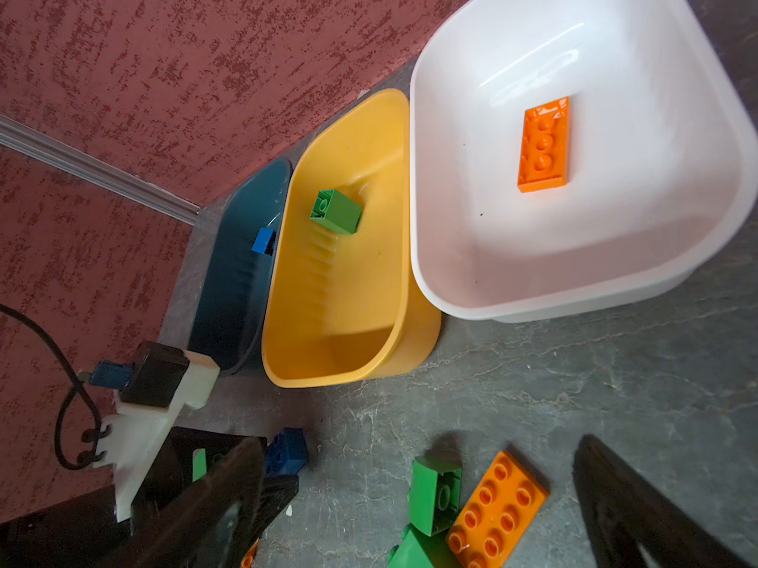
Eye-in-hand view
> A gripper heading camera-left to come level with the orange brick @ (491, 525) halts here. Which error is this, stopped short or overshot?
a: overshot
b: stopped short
a
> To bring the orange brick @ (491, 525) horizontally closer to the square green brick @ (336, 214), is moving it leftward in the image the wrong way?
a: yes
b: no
b
